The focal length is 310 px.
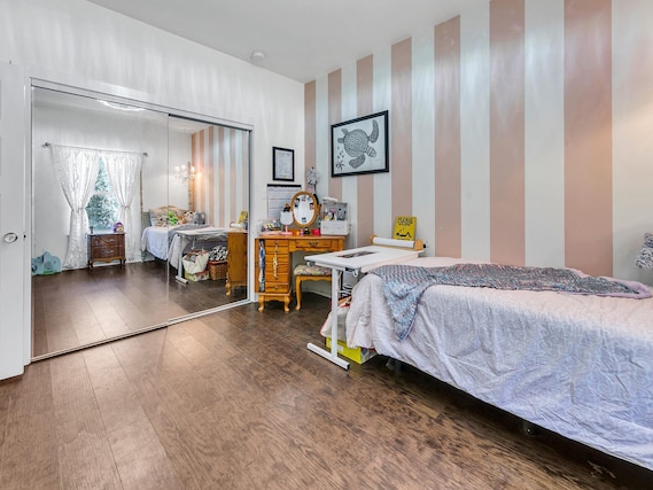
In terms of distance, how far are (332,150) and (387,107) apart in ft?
2.65

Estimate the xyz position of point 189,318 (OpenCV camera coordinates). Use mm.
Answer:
(-1388, 742, 3137)

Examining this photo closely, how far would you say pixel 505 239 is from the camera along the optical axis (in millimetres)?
2512

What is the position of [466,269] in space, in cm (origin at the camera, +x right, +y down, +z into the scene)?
(95, 16, 219)

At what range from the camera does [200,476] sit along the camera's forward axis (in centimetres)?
129

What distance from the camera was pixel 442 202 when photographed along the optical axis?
2856 mm

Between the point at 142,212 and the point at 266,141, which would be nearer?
the point at 142,212

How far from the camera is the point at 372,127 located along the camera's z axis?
3.29 m

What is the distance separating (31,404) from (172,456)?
103cm

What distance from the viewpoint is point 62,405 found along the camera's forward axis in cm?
172

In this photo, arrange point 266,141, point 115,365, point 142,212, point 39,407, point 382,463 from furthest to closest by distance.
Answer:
point 266,141, point 142,212, point 115,365, point 39,407, point 382,463

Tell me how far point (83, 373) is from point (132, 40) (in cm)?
266

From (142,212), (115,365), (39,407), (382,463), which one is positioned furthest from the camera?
(142,212)

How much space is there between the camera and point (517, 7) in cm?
237

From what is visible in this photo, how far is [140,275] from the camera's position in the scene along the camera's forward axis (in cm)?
326

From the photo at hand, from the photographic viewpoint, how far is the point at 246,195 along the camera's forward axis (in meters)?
3.78

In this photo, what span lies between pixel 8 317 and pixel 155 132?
6.03 ft

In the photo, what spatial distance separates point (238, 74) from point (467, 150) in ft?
8.21

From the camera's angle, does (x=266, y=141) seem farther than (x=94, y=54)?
Yes

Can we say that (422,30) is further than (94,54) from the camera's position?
Yes

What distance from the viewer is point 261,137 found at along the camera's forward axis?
3.67 metres

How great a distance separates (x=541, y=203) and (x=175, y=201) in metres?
3.44

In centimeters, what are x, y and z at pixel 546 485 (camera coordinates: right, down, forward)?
(89, 97, 130)
